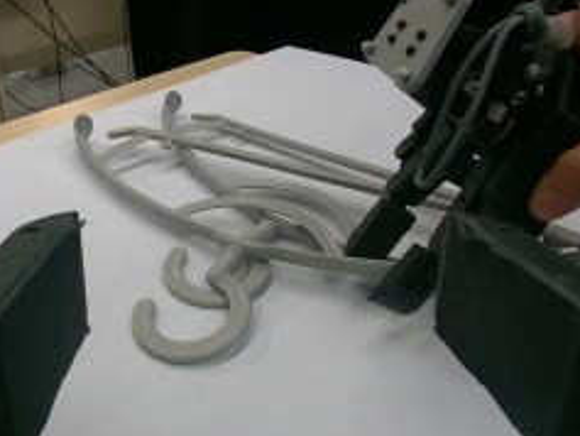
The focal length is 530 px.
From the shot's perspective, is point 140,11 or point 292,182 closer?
point 292,182

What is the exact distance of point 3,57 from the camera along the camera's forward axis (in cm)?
147.9

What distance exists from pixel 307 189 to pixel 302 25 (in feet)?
3.140

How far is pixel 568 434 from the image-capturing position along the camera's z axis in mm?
77

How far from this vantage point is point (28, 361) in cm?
7.1

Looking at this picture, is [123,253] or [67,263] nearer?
[67,263]

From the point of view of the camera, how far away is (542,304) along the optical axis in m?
0.080

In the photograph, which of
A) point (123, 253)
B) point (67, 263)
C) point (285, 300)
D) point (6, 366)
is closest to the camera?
point (6, 366)

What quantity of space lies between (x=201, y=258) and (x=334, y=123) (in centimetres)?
23.4

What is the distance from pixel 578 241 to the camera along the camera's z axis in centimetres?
33.5

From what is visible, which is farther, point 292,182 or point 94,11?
point 94,11

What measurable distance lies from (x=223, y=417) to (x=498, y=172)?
15.7cm

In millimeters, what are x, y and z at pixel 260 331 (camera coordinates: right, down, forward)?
(-16, 59, 279)

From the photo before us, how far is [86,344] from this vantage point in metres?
0.261

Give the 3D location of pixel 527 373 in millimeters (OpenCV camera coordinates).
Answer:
(34, 23, 83)

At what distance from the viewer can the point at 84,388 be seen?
0.782ft

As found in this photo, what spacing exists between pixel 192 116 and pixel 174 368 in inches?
11.39

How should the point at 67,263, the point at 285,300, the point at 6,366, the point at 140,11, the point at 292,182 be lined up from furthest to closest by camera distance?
the point at 140,11 → the point at 292,182 → the point at 285,300 → the point at 67,263 → the point at 6,366

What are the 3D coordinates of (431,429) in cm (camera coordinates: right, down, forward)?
(6.0, 9.1, 23.9)

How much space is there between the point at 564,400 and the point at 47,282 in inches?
2.95

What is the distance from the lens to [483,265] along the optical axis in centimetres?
9.2

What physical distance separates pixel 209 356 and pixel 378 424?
83 millimetres

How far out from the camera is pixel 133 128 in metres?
0.433
